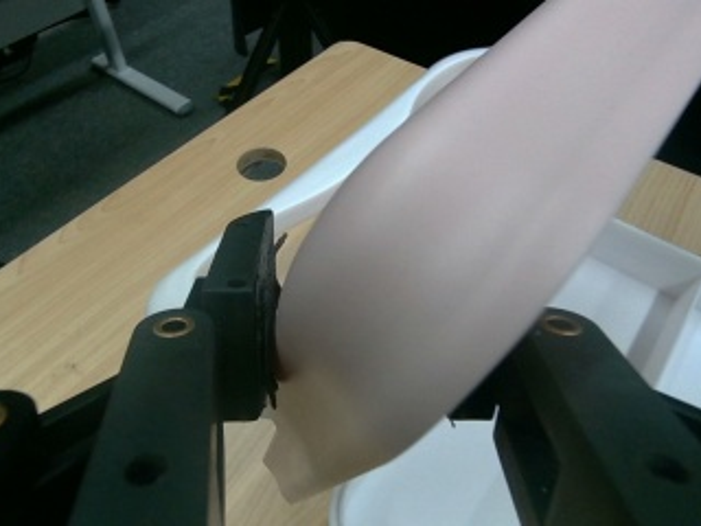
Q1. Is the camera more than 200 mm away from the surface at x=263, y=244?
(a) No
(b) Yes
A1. a

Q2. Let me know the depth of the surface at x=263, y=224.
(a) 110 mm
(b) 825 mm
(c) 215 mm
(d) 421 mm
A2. a

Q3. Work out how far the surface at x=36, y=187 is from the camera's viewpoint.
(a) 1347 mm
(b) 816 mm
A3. a

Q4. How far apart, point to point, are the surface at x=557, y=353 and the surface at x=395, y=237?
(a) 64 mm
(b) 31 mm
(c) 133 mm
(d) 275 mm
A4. b

